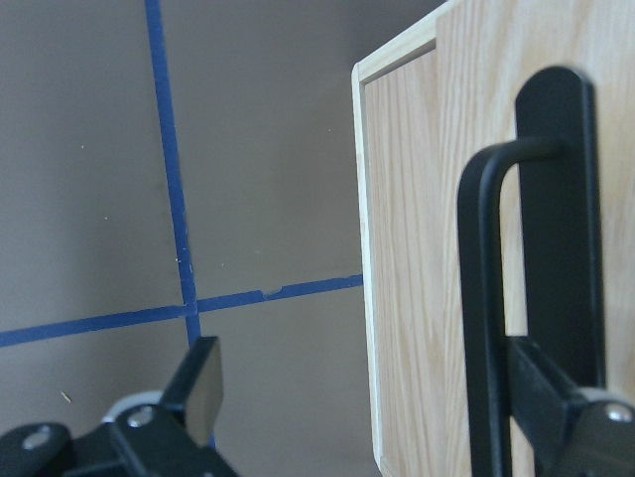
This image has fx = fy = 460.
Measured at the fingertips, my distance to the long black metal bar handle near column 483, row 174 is 71mm.
